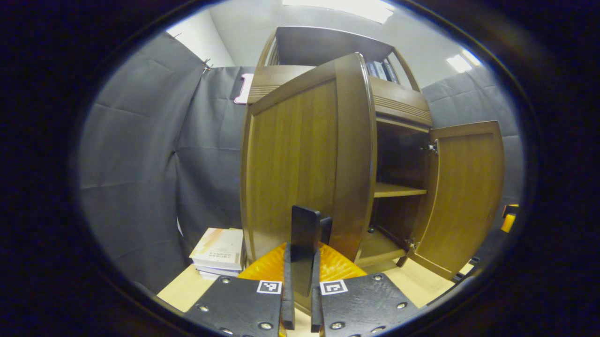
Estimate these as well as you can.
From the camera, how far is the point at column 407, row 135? 45.7 centimeters
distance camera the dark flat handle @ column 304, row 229 11.4 centimeters
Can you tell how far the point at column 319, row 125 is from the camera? 16.2 centimeters
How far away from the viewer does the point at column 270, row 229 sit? 25.0 centimeters
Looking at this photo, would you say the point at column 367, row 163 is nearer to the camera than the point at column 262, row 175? yes
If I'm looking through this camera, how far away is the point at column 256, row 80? 33.6 centimeters
